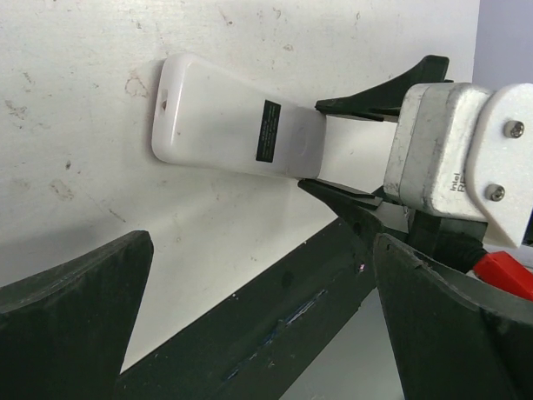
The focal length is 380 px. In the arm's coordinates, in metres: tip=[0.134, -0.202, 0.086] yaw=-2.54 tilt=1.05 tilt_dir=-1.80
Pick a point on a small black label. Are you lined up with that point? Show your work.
Small black label: pixel (269, 119)
Spot straight below the gripper: (146, 203)
Error right in the image ≈ 0.075 m
Error up in the image ≈ 0.041 m
Image right, in the arm's axes = (cos(yaw), sin(yaw)) = (cos(-2.54), sin(-2.54)) = (-0.824, -0.566)
Image up, in the arm's axes = (-sin(yaw), cos(yaw)) = (0.566, -0.824)
Move = error right * image right + error up * image up = 0.075 * (-0.824, -0.566) + 0.041 * (0.566, -0.824) = (-0.039, -0.076) m
New position = tip + move = (0.134, -0.202) + (-0.039, -0.076) = (0.095, -0.278) m
Length of the move = sqrt((-0.039)^2 + (-0.076)^2) = 0.085 m
Lined up (within 0.02 m)? 0.085 >= 0.02, so no
